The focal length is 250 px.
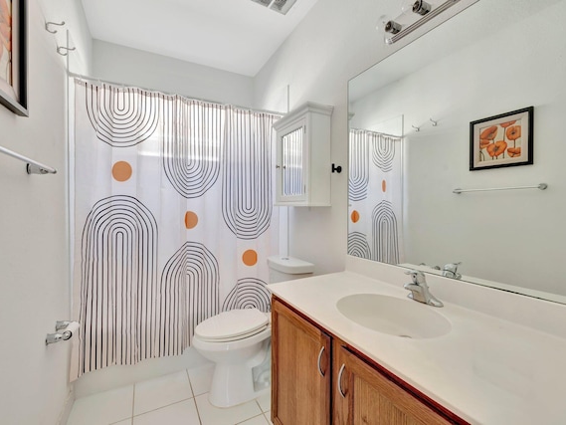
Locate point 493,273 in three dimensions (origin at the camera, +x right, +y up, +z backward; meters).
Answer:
(0.73, -0.21, -0.83)

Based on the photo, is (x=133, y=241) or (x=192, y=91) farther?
(x=192, y=91)

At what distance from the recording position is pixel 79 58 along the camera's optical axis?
1650mm

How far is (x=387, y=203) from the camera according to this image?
1264 mm

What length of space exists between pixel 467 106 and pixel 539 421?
943mm

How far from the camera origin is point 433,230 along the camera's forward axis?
1041 mm

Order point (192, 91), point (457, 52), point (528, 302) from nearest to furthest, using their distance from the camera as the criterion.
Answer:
point (528, 302), point (457, 52), point (192, 91)

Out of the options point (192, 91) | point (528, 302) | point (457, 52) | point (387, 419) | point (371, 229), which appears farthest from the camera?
point (192, 91)

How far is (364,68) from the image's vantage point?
1.32 meters

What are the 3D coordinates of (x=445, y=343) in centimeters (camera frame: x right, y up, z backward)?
(45, -36, -66)

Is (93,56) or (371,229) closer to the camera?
(371,229)

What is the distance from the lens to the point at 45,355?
43.5 inches

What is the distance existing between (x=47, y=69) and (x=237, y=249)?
1.37 metres

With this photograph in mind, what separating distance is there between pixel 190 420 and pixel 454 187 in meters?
1.82

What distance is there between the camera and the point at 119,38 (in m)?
2.06

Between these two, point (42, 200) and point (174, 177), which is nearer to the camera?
point (42, 200)

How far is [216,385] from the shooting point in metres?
1.56

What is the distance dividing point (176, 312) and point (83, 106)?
55.3 inches

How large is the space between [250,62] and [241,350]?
94.6 inches

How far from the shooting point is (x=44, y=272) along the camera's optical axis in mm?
1099

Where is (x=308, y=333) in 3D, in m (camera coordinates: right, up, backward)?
(0.10, -0.45, -0.91)

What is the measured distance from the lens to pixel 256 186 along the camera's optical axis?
1.93 m

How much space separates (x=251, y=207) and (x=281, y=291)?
0.90 metres
